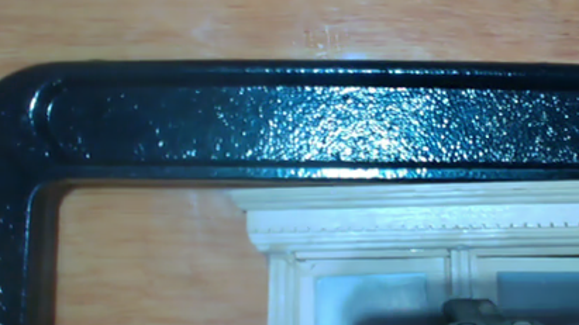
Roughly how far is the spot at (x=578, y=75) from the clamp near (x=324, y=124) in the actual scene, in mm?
About 96 mm
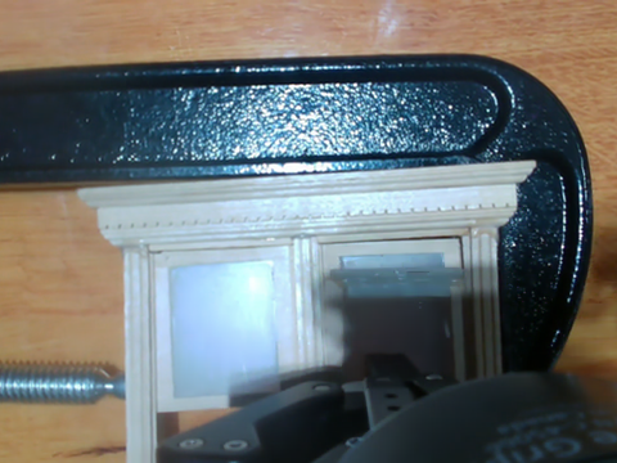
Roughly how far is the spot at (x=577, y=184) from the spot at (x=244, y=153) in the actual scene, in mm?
About 126 mm
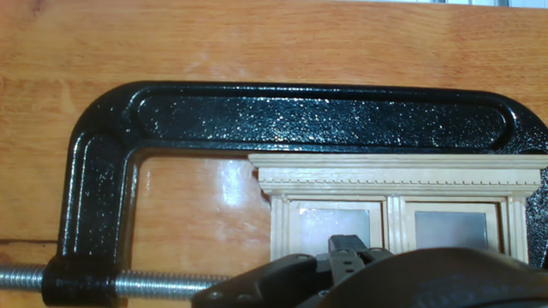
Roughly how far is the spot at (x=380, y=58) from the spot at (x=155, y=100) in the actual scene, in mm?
About 149 mm
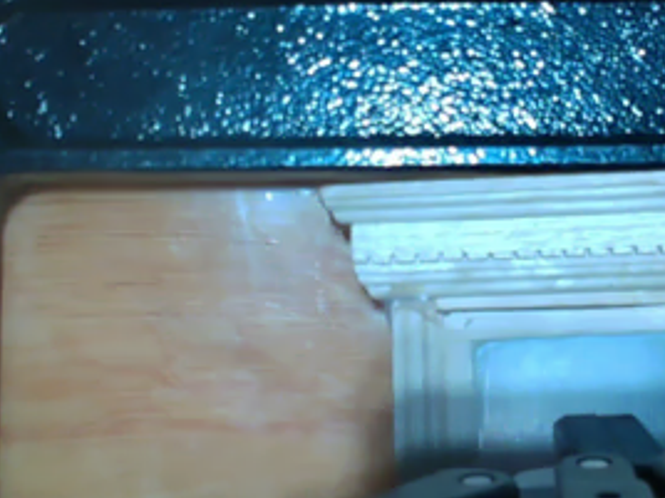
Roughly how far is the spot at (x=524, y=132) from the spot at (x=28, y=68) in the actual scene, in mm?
About 103 mm
